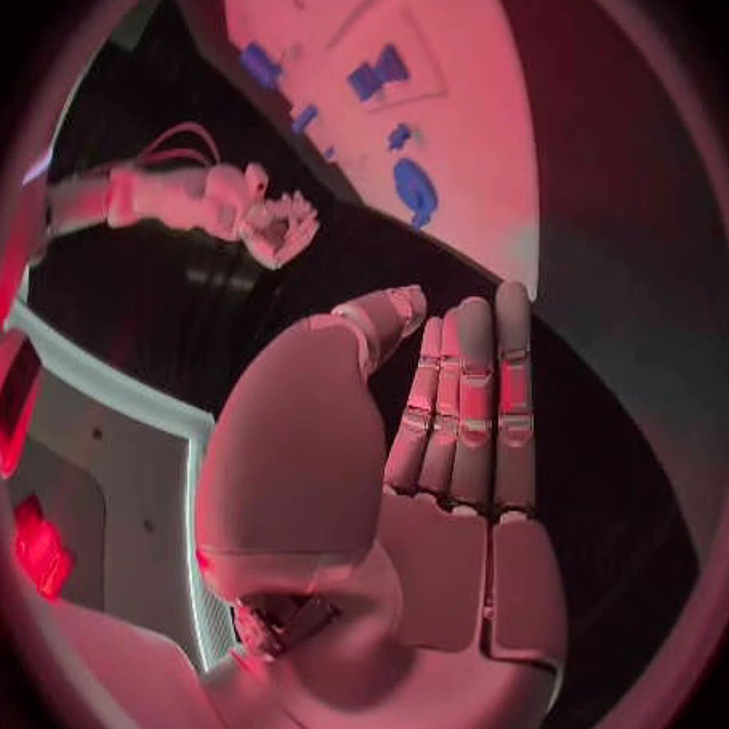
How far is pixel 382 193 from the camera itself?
1.036ft

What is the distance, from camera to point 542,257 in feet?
0.430

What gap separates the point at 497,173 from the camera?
0.368 feet

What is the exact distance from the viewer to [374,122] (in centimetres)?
17.2

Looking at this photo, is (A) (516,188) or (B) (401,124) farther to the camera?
(B) (401,124)

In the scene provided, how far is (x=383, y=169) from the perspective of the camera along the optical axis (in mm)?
245

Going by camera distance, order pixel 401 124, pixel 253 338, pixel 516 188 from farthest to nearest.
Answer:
pixel 253 338, pixel 401 124, pixel 516 188

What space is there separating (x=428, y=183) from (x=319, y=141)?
0.242 metres

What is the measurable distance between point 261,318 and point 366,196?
3.735 feet

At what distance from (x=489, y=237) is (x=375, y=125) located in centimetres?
14.9

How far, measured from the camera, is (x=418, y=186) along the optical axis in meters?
0.194

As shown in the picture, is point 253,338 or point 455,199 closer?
point 455,199

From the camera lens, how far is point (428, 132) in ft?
0.433

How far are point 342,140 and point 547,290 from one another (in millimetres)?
301

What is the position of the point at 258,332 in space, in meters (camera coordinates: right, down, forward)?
(-0.689, -0.168, 1.316)

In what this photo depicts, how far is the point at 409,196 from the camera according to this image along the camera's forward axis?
216mm

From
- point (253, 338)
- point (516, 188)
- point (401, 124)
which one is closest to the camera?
point (516, 188)

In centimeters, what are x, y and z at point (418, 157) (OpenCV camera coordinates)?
(5.2, -16.1, 17.0)

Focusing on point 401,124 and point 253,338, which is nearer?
point 401,124

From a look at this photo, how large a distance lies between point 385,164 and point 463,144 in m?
0.145

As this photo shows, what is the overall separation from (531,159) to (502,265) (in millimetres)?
115

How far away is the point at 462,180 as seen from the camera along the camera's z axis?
148 mm

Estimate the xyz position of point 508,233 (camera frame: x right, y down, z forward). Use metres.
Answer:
(0.122, -0.090, 0.148)
